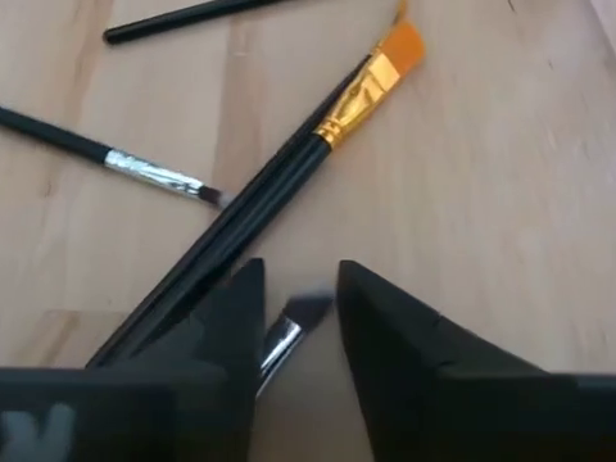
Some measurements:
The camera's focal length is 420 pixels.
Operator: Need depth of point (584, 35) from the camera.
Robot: 141 mm
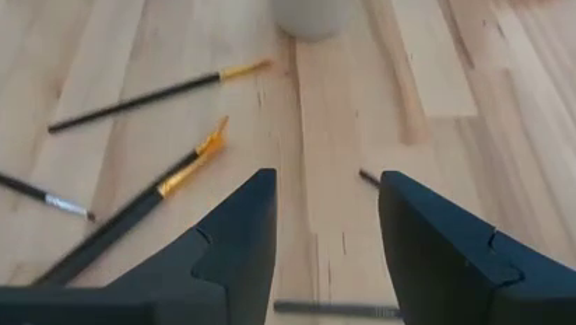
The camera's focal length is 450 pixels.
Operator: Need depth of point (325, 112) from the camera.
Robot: 338 mm
